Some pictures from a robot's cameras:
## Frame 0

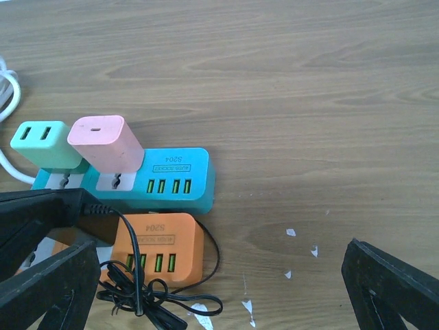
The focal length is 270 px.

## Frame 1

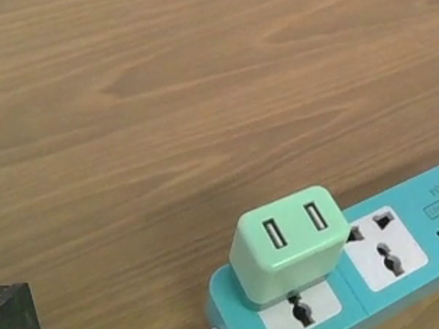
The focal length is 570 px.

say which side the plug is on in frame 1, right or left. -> right
